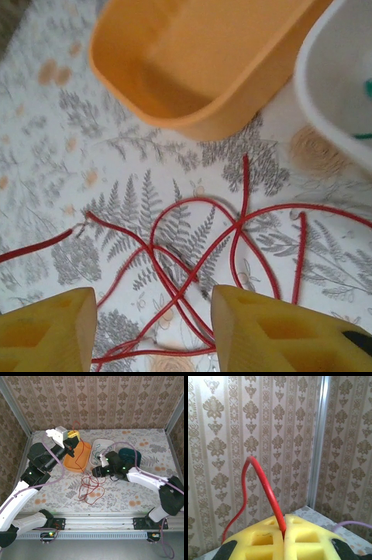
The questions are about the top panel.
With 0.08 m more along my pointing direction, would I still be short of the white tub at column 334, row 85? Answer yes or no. yes
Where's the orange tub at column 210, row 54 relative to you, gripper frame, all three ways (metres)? 0.054 m to the right, 0.064 m up, 0.222 m forward
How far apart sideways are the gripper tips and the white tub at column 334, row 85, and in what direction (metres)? 0.114 m to the right
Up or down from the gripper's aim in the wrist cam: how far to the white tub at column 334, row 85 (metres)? 0.049 m up
